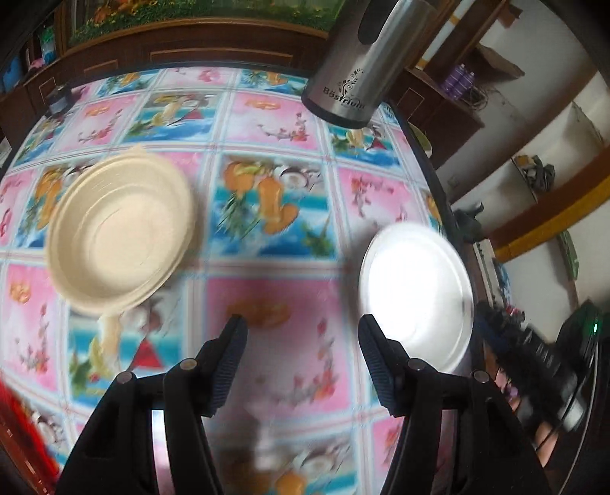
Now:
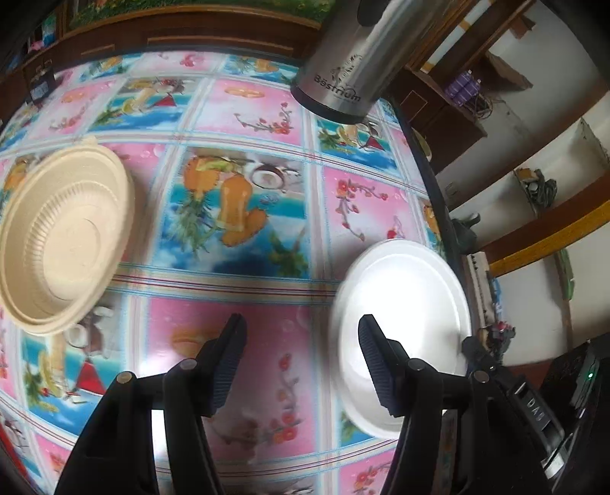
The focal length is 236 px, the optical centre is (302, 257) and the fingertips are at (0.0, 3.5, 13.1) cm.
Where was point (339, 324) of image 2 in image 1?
[362, 297]
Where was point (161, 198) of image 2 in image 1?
[208, 198]
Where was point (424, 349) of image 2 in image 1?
[435, 317]
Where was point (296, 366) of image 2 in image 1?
[331, 329]
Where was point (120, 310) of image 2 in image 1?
[179, 291]
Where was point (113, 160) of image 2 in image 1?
[163, 166]
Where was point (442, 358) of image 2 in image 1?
[451, 322]
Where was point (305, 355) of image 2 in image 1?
[337, 319]
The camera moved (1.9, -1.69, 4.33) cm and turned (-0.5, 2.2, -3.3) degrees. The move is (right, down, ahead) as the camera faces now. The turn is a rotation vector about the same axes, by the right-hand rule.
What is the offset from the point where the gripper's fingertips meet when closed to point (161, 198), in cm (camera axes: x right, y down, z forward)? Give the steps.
In image 1: (208, 198)
Lens distortion: too large to triangulate
Estimated depth ≈ 16.6 cm
Right of the camera ≈ -11.7 cm
Down from the camera ≈ -4.9 cm
Offset = (right, down, depth) − fingertips = (-11.7, -4.9, 16.6) − (0.0, 3.5, 13.1) = (-11.7, -8.4, 3.5) cm
Would the fingertips close on that exact spot? no
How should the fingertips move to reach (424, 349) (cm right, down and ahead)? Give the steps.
In image 1: (435, 317)
Lens distortion: too large to triangulate
Estimated depth ≈ 18.7 cm
Right of the camera ≈ 11.5 cm
Down from the camera ≈ 8.6 cm
Offset = (right, down, depth) − fingertips = (11.5, 8.6, 18.7) − (0.0, 3.5, 13.1) = (11.5, 5.1, 5.6) cm
Would the fingertips close on that exact spot? no
